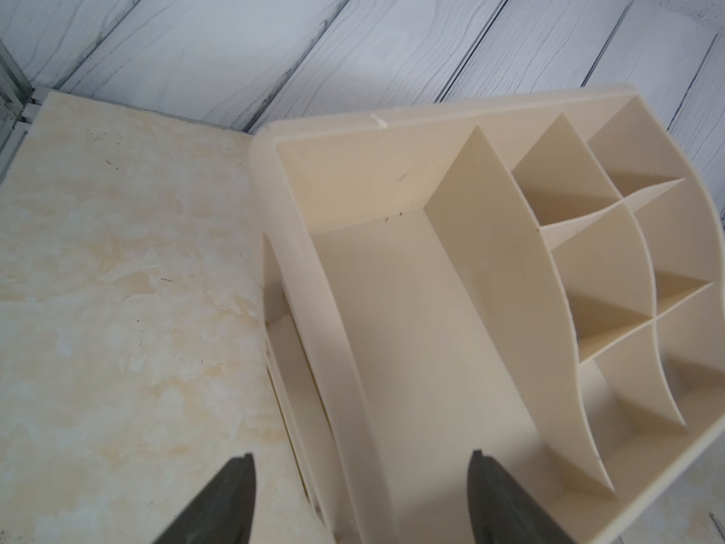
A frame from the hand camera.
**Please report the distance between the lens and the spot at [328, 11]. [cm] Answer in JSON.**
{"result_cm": 35.0}

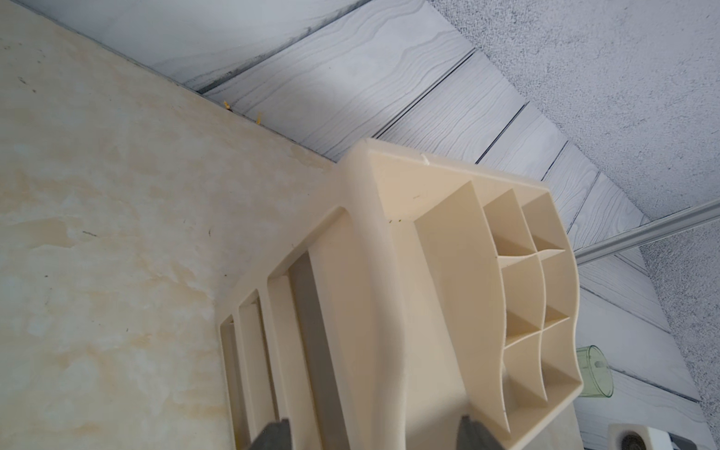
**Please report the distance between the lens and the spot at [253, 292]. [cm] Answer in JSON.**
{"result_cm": 22.2}

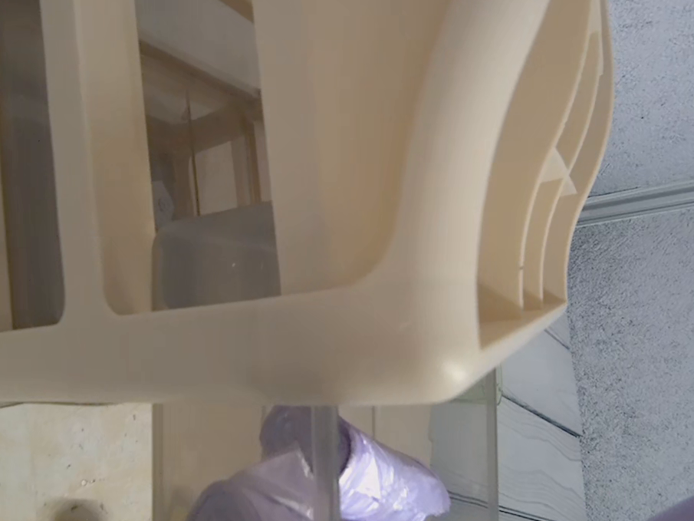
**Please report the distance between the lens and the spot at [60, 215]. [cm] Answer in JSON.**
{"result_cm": 13.3}

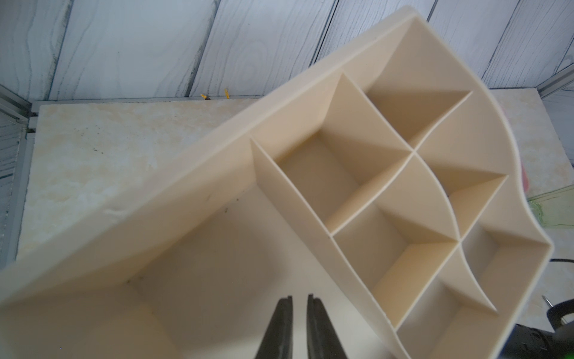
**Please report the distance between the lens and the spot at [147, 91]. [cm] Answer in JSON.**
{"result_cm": 36.5}

